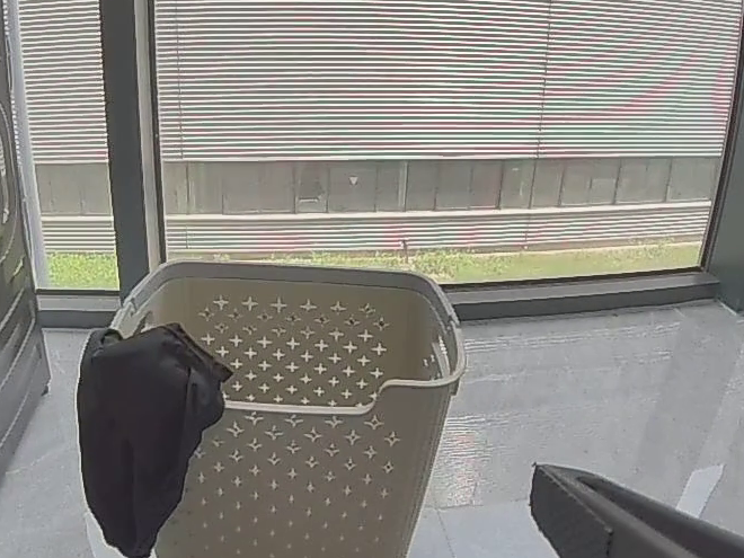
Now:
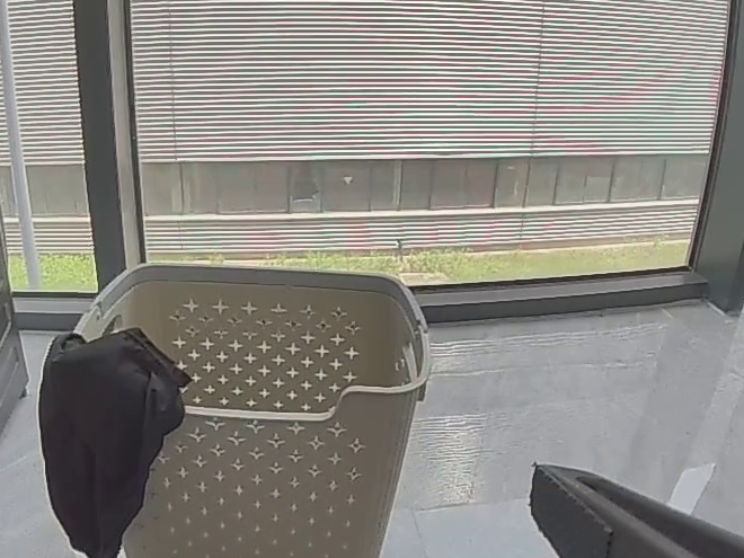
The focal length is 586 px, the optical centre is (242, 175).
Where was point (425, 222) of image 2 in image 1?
[430, 223]
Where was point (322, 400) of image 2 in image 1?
[354, 395]
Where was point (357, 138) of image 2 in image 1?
[379, 137]
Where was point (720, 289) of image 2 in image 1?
[733, 289]
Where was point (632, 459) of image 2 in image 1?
[645, 456]
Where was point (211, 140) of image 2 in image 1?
[217, 140]
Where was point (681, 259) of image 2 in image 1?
[693, 260]
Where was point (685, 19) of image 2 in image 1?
[701, 23]
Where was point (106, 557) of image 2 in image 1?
[140, 552]
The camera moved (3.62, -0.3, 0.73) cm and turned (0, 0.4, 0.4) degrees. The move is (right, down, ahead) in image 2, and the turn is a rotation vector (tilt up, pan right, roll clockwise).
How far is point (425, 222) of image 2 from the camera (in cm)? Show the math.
Match in image 1: (430, 223)
Lens distortion: small
Without the rotation = (430, 223) rotated by (0, -0.4, -0.4) degrees = (426, 222)
Parallax in x = 426 - 425 = 1 px, too small to triangulate
Estimated depth ≈ 127.3 cm
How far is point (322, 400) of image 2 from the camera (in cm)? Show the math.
Match in image 1: (354, 395)
Lens distortion: too large to triangulate
Estimated depth ≈ 79.7 cm
